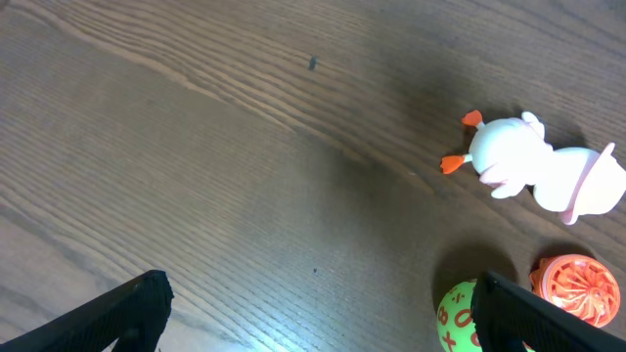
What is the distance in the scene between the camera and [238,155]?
299mm

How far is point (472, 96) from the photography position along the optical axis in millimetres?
294

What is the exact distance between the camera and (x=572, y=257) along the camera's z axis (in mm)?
236

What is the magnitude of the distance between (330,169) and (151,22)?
0.257 m

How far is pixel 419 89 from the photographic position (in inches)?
11.80

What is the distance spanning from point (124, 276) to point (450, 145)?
31.5 cm

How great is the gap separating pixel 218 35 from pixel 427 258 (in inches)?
11.77

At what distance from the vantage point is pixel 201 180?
29.6 cm

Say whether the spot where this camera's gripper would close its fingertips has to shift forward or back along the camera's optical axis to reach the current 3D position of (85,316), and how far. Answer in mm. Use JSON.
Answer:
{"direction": "back", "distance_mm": 28}

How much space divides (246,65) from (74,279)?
25.7cm

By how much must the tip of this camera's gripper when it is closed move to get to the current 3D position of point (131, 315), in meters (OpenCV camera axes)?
(-0.046, 0.002, -0.015)

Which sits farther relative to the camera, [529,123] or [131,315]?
[529,123]

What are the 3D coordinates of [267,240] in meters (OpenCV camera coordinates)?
(-0.042, 0.056, 0.279)

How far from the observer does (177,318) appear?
27.0cm

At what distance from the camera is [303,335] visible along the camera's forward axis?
0.259 m

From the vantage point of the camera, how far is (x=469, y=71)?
0.984 feet

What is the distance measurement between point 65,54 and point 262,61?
0.724 feet

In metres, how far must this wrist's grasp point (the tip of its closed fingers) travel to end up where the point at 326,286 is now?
0.182

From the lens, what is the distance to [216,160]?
0.300m

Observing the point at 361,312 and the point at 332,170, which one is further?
the point at 332,170

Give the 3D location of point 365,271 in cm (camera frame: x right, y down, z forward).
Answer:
(4.2, 8.0, 26.7)

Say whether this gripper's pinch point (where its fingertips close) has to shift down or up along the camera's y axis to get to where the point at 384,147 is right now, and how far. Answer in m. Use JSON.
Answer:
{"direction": "up", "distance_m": 0.060}

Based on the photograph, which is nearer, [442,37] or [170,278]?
[170,278]

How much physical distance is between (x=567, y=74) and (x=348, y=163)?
22.0 cm

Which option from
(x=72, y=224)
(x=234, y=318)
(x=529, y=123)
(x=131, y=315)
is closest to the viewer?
(x=131, y=315)

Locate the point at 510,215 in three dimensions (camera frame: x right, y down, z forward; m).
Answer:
(0.165, 0.033, 0.268)

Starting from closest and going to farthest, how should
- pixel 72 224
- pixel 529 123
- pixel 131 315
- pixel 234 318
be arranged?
pixel 131 315, pixel 529 123, pixel 234 318, pixel 72 224
